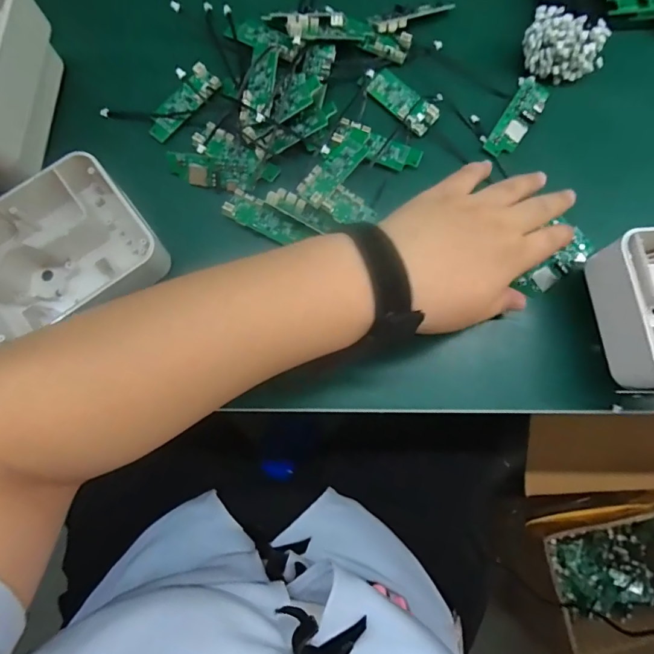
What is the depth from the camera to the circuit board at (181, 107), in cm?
35.1
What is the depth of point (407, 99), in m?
0.343
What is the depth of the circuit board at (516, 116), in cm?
35.0
